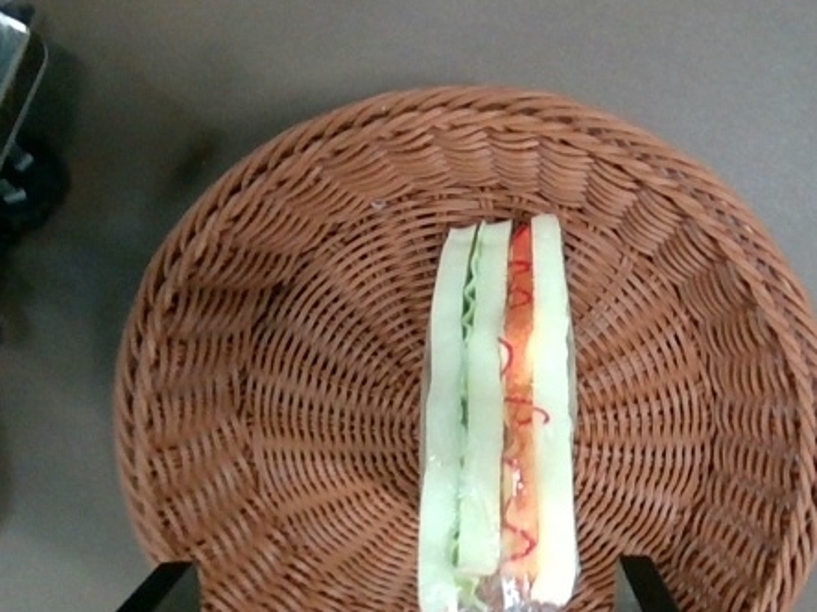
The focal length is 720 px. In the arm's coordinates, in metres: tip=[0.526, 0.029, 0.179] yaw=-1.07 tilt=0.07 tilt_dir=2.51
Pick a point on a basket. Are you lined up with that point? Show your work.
Basket: pixel (242, 402)
Where the gripper would land: (480, 452)
Offset right in the picture: about -0.121 m
Offset up in the picture: about -0.013 m (measured in the arm's xy plane; from this camera angle, the point appears above the landing spot)
Picture right, in the arm's axes = (cos(yaw), sin(yaw)) = (cos(-1.07), sin(-1.07)) = (0.480, -0.877)
Picture up, in the arm's axes = (-sin(yaw), cos(yaw)) = (0.877, 0.480)
Move = offset right * picture right + offset up * picture up = -0.121 * (0.480, -0.877) + (-0.013) * (0.877, 0.480) = (-0.069, 0.100) m
New position = tip + move = (0.526, 0.029) + (-0.069, 0.100) = (0.457, 0.129) m
Length of the move = sqrt((-0.069)^2 + 0.100^2) = 0.121 m
Lined up (within 0.02 m)? 0.121 >= 0.02, so no
